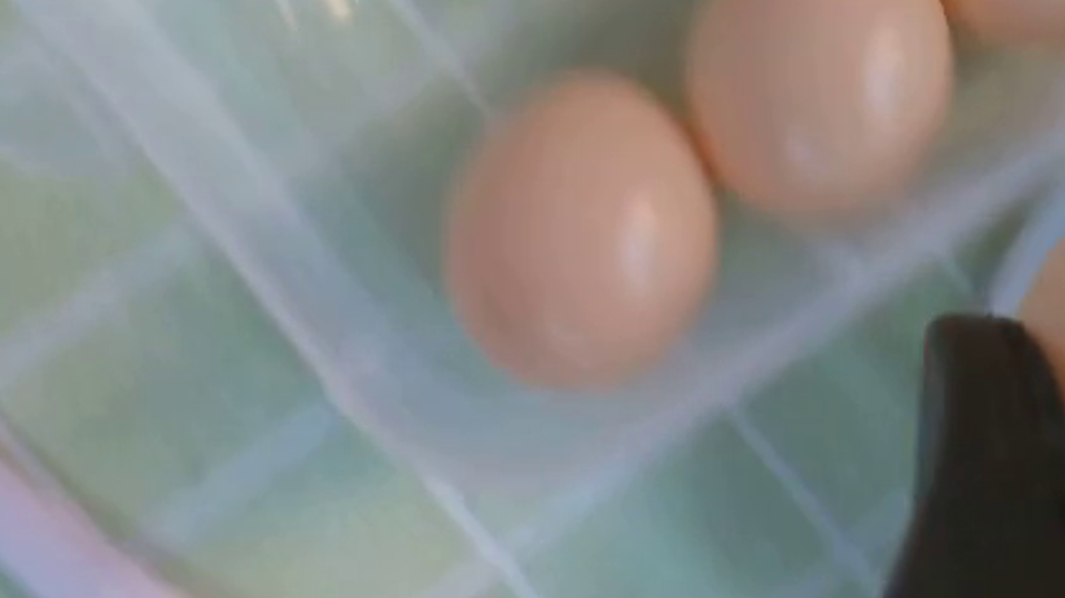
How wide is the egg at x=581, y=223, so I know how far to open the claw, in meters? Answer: Just about 0.044 m.
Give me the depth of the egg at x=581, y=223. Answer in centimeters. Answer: It's 22.4 cm away.
